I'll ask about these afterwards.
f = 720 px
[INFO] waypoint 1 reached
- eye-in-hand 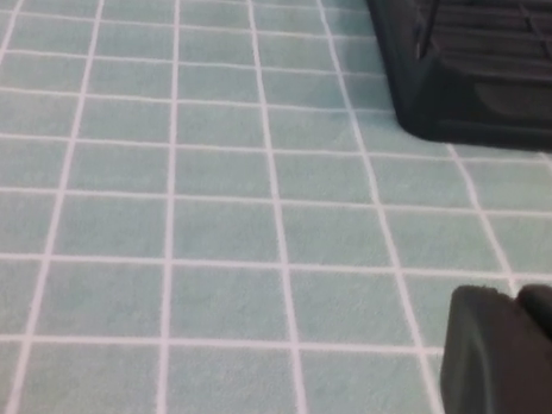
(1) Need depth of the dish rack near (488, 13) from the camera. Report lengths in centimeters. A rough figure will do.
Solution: 48 cm
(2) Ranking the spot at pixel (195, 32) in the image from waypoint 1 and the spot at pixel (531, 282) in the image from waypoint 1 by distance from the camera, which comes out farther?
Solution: the spot at pixel (195, 32) in the image from waypoint 1
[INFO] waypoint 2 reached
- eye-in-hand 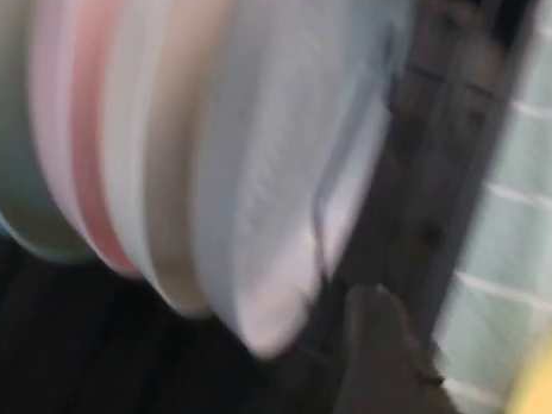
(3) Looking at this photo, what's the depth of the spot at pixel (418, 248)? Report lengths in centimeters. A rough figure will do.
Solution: 34 cm
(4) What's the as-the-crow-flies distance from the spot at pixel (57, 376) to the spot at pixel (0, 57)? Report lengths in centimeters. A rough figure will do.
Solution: 19 cm
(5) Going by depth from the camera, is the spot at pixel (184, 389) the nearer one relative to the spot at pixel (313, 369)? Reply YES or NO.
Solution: NO
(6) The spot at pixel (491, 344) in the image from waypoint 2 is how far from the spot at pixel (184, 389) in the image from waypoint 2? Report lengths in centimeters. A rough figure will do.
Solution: 14 cm
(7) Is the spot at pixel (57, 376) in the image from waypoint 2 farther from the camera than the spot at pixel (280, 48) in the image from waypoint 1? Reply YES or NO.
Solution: NO
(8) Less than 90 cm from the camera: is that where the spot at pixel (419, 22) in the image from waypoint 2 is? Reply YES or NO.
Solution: YES
